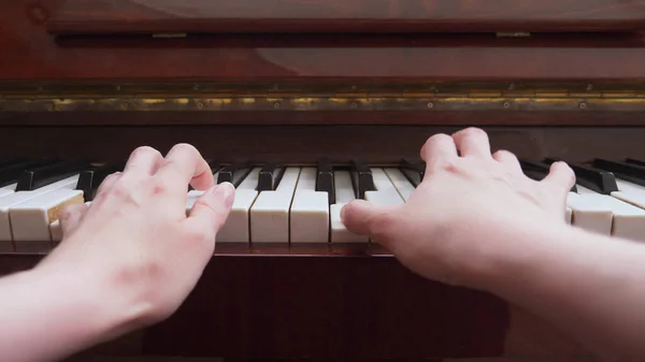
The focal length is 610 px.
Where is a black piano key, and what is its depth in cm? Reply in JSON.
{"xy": [49, 174], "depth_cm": 44.4}
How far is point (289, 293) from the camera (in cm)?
34.1
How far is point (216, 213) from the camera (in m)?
0.329
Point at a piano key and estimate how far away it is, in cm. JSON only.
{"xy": [310, 210], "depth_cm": 34.3}
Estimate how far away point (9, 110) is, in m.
0.510
